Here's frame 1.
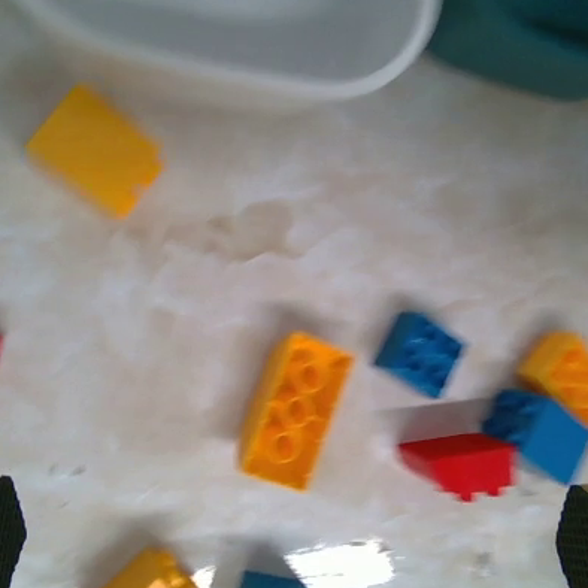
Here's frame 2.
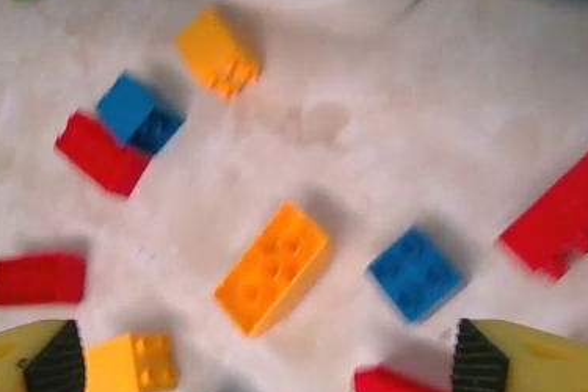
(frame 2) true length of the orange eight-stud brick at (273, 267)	3 inches.
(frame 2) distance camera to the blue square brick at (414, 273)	11 inches.
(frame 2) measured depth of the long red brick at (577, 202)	9 inches.
